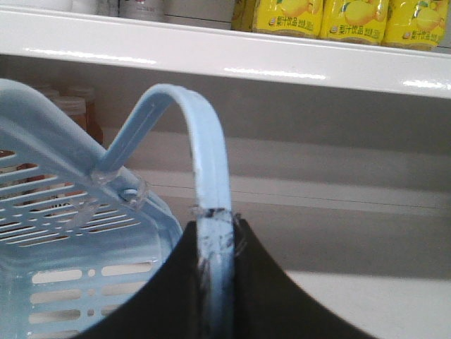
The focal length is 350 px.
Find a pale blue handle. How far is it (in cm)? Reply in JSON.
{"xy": [215, 229], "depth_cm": 8.7}
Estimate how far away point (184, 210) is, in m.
0.588
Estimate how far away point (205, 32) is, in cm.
24.6
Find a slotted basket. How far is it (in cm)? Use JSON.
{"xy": [87, 233], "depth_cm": 28.6}
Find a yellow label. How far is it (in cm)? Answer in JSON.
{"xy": [297, 18], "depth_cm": 32.1}
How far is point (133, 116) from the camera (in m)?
0.143
